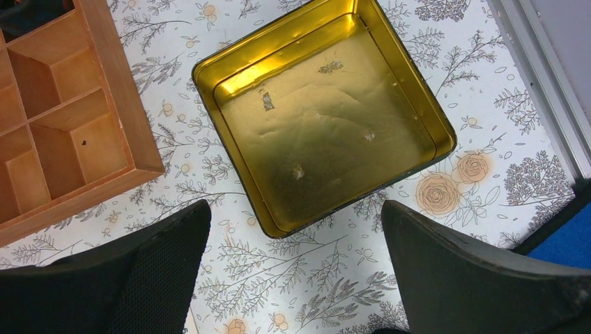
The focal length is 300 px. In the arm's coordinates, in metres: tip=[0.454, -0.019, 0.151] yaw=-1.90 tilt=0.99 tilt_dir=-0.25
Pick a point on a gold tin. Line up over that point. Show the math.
Gold tin: at (333, 125)
Going straight down, the gripper lands at: (316, 206)
Gap right in the image ≈ 0.017 m
Gap up in the image ≈ 0.078 m
Image right, in the arm's axes = (cos(yaw), sin(yaw)) = (cos(-1.90), sin(-1.90)) = (-0.323, -0.946)
Image up, in the arm's axes = (-sin(yaw), cos(yaw)) = (0.946, -0.323)
Move = gap right · image right + gap up · image up = 0.017 · (-0.323, -0.946) + 0.078 · (0.946, -0.323) = (0.068, -0.041) m
New position = tip + move = (0.454, -0.019) + (0.068, -0.041) = (0.522, -0.060) m
Distance to move = √(0.068² + (-0.041)²) = 0.079 m
Lined up before the move (within 0.02 m)? 0.079 ≥ 0.02, so no
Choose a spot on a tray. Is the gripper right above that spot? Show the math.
Tray: at (79, 151)
Going straight down, the gripper lands at: (316, 206)
Gap right in the image ≈ -0.257 m
Gap up in the image ≈ 0.059 m
Image right, in the arm's axes = (cos(yaw), sin(yaw)) = (cos(-1.90), sin(-1.90)) = (-0.323, -0.946)
Image up, in the arm's axes = (-sin(yaw), cos(yaw)) = (0.946, -0.323)
Move = gap right · image right + gap up · image up = -0.257 · (-0.323, -0.946) + 0.059 · (0.946, -0.323) = (0.139, 0.224) m
New position = tip + move = (0.454, -0.019) + (0.139, 0.224) = (0.593, 0.205) m
Distance to move = √(0.139² + 0.224²) = 0.264 m
Lined up (within 0.02 m)? 0.264 ≥ 0.02, so no
